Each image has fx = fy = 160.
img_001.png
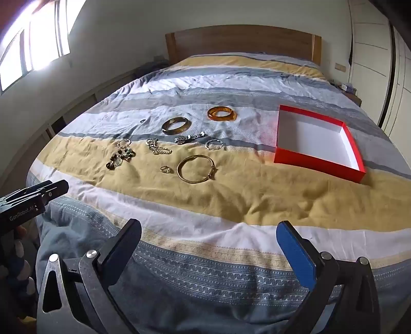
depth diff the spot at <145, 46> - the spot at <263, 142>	1.16 m
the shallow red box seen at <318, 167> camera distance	0.24 m
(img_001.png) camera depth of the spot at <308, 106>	0.46 m
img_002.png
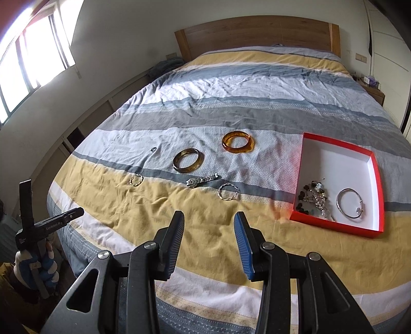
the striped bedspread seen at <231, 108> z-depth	0.53 m
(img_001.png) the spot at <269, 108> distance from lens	0.45 m
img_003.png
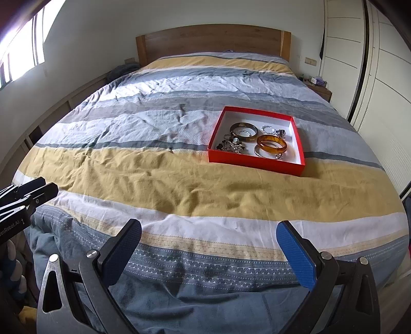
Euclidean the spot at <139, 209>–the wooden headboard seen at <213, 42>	1.90 m
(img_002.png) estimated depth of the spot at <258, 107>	0.51 m
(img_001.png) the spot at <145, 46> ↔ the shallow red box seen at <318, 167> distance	2.40 m
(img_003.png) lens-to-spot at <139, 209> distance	0.26 m
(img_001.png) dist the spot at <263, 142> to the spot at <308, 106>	0.33 m
